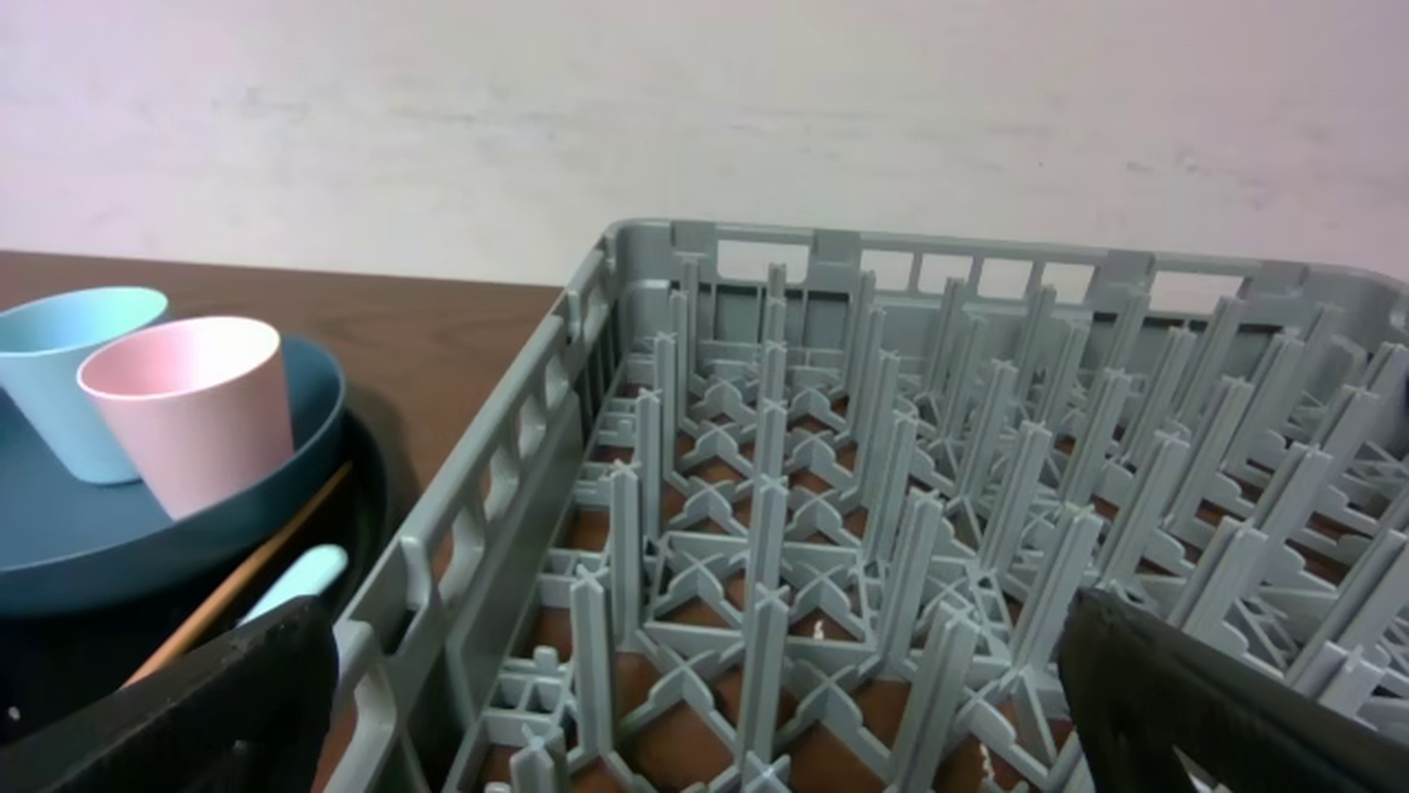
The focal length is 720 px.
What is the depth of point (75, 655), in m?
0.28
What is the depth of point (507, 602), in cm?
27.0
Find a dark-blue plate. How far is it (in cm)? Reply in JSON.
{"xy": [84, 571], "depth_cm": 26.9}
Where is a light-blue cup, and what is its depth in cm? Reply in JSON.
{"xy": [60, 327], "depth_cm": 35.4}
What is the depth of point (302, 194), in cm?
59.9
